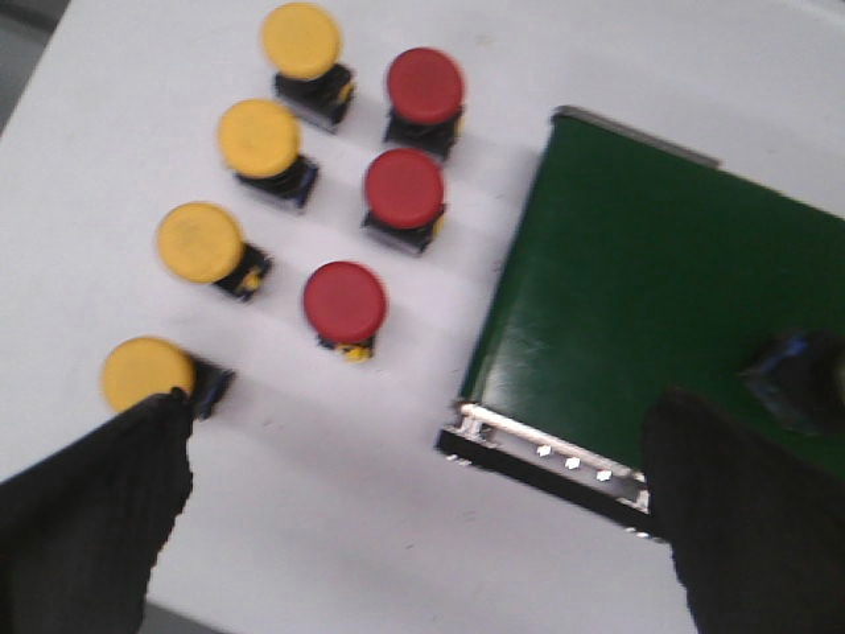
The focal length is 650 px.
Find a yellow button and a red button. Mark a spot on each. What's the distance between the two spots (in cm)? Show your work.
Yellow button: at (145, 366), depth ≈ 27.9 cm
Red button: at (424, 79), depth ≈ 30.6 cm
Offset in the image plane ≈ 17.8 cm
Depth offset = 30.6 - 27.9 = 2.7 cm
Distance = √(offset in the image plane² + depth offset²) = √(17.8² + 2.7²) = 18.0 cm
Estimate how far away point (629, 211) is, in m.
0.30
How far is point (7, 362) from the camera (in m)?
0.35
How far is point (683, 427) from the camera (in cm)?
9.6
